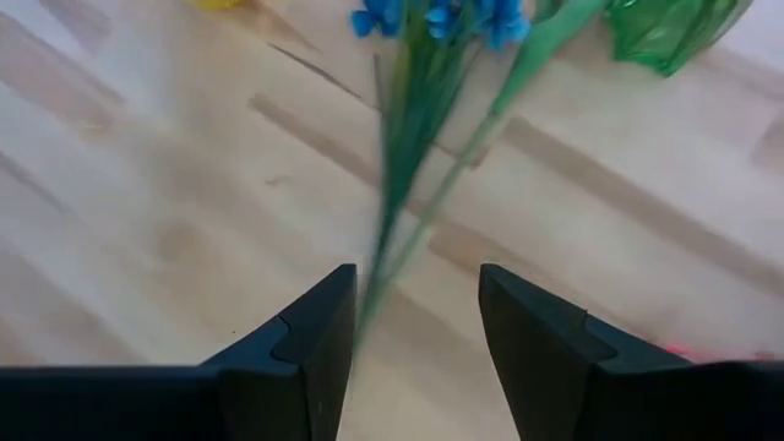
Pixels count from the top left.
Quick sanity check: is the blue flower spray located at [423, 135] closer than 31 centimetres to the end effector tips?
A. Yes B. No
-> A.
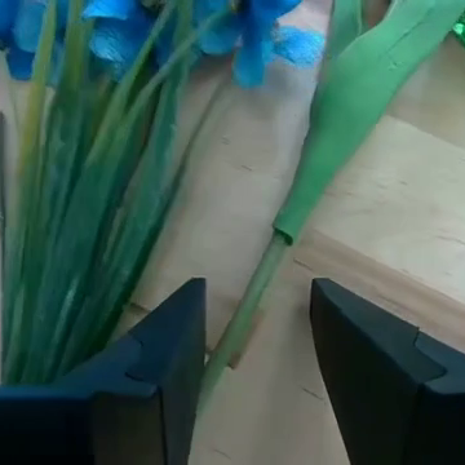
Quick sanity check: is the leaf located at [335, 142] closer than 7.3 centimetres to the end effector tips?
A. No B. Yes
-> B.
